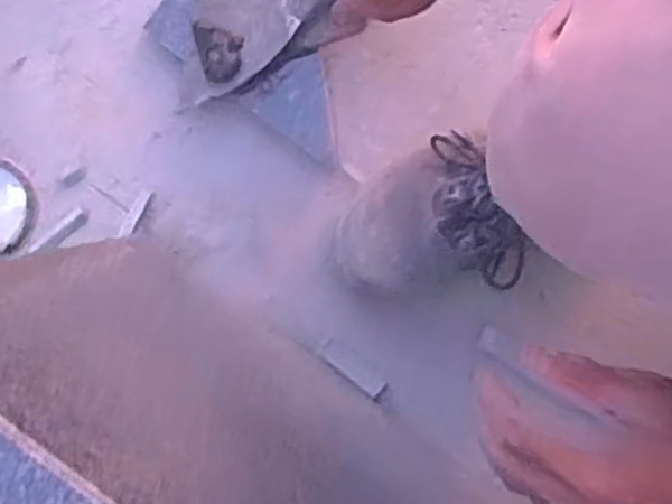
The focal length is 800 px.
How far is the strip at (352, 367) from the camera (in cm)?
66.4
